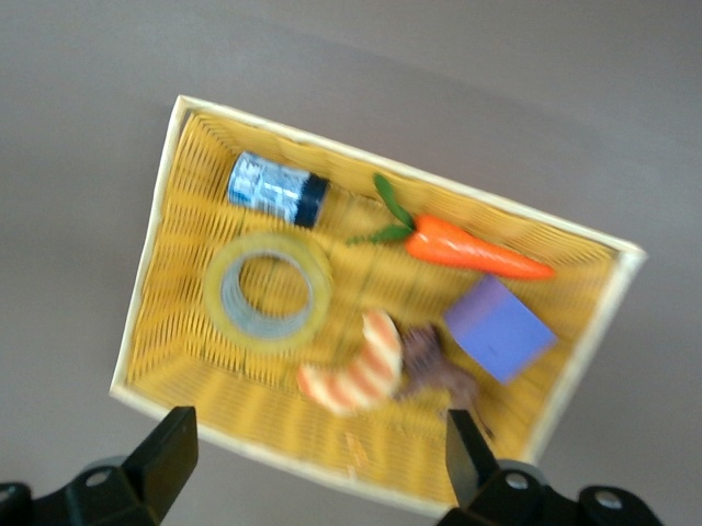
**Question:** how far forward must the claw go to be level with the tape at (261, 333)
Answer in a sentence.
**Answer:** Measured along the approach axis, the fingertips are short of the tape by 22.7 cm.

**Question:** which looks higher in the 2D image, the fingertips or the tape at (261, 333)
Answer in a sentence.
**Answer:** The tape at (261, 333) is higher in the 2D image.

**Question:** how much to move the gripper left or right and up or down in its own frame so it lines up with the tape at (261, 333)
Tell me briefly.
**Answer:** The gripper should go 7.2 cm left and 3.0 cm down.

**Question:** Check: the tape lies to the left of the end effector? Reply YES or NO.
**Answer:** YES

